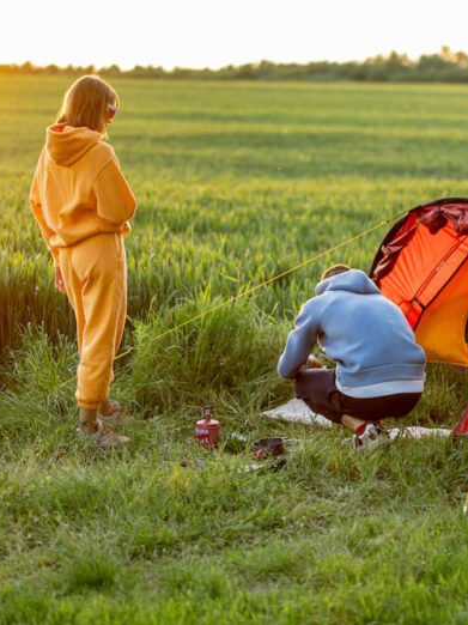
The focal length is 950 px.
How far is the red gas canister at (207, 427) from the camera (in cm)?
580.9
